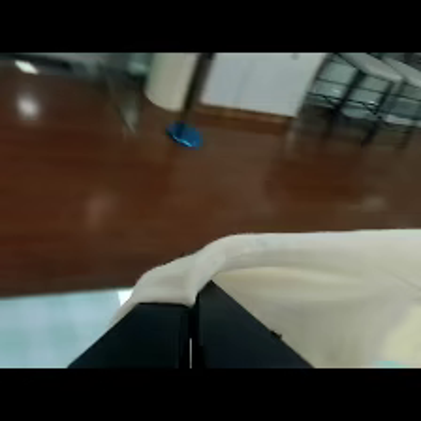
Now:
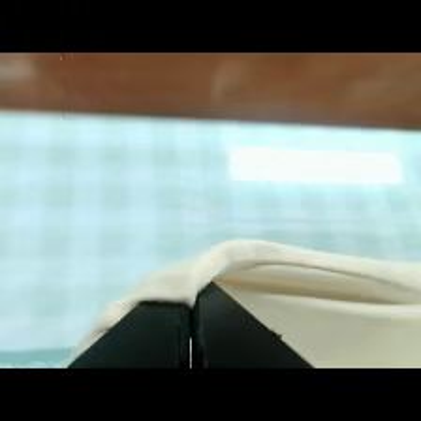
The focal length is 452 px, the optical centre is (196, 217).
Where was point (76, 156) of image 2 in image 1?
out of view
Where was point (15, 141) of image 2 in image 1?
out of view
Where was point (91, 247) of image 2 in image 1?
out of view
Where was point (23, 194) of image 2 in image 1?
out of view
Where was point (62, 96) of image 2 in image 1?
out of view
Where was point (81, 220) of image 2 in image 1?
out of view
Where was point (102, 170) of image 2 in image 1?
out of view
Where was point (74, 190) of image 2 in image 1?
out of view
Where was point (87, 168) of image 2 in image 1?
out of view
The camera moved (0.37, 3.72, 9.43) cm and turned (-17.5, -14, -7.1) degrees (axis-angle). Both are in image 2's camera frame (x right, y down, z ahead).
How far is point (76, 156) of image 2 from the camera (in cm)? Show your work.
Same point in image 1: out of view, so can't triangulate
Depth by eye ≈ 65.9 cm
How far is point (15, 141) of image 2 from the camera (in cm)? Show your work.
Same point in image 1: out of view, so can't triangulate
Depth by eye ≈ 65.0 cm
